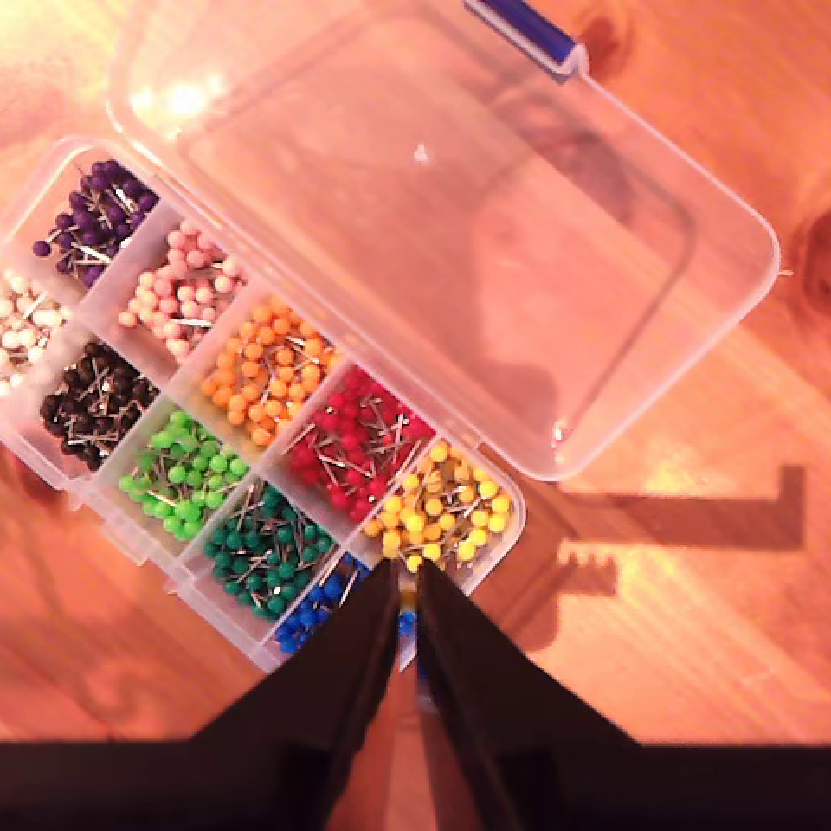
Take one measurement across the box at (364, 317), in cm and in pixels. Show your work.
True span ≈ 13.1 cm
Endpoints: (110, 99), (551, 478)
Apparent span = √((551 − 110)² + (478 − 99)²) = 581 px
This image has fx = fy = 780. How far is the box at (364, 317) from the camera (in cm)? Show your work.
Depth = focal length × true span / apparent span = 780 × 13.1 / 581 = 17.6 cm
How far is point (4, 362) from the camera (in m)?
0.18
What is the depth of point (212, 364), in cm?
17.5
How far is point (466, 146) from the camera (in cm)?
17.3
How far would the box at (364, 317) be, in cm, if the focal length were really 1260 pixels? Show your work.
Depth = focal length × true span / apparent span = 1260 × 13.1 / 581 = 28.4 cm
